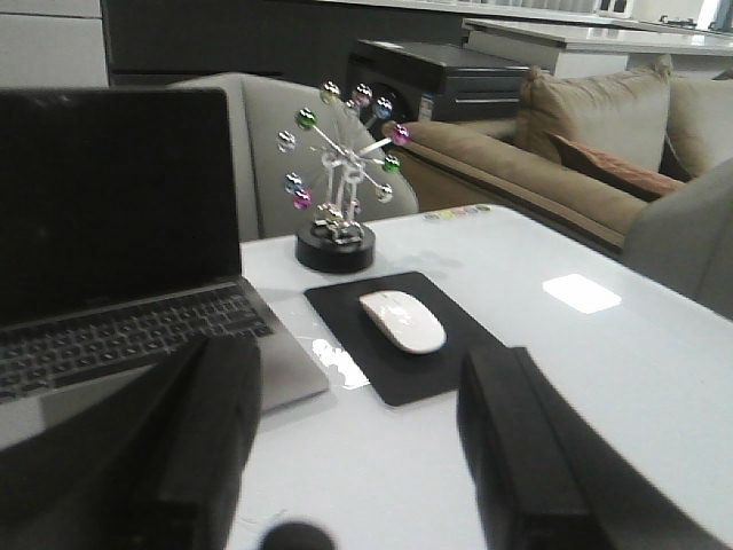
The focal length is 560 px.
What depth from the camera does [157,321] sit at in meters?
0.554

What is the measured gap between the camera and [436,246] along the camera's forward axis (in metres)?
0.801

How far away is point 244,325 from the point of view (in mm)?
562

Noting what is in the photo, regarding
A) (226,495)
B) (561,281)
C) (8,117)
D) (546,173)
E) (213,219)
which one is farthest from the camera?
(546,173)

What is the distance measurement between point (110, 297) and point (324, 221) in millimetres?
277

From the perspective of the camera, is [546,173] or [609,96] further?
[609,96]

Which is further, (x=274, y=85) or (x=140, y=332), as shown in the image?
(x=274, y=85)

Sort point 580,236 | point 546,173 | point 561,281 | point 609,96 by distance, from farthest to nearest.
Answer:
point 609,96, point 546,173, point 580,236, point 561,281

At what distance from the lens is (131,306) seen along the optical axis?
571mm

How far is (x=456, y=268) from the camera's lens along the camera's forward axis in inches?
29.38

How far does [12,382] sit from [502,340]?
0.457m

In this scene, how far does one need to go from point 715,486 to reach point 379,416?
273mm

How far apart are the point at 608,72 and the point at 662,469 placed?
2.034 meters

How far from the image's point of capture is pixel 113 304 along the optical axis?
1.876ft

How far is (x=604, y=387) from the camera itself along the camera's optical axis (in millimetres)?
550

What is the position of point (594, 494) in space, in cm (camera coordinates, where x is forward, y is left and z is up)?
(7.2, -2.9, -3.1)

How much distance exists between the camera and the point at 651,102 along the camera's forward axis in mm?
2032

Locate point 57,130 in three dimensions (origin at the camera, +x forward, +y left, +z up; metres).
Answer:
(0.509, 0.278, 0.107)

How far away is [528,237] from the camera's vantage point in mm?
866

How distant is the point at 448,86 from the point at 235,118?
1.141 metres

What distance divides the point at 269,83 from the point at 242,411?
902 millimetres

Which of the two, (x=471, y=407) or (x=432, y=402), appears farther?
(x=432, y=402)

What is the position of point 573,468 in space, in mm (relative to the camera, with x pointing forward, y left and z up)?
(78, -28, -30)
